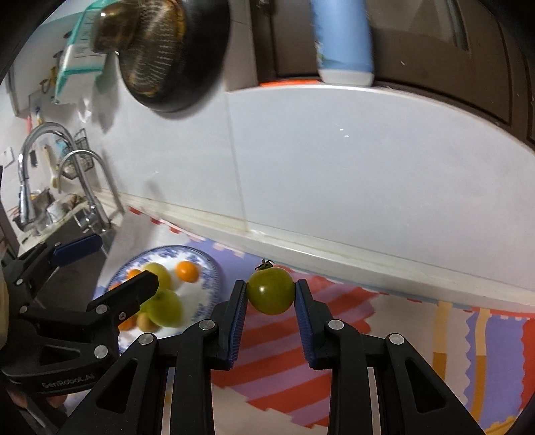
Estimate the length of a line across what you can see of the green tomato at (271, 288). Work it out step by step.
Actual size: about 2.9 cm
Edge pixels: (257, 310), (284, 269)
Apparent size = sqrt((284 - 257)^2 + (310 - 269)^2) = 49 px
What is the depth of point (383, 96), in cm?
13.3
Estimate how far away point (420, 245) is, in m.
0.20
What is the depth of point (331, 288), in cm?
25.9
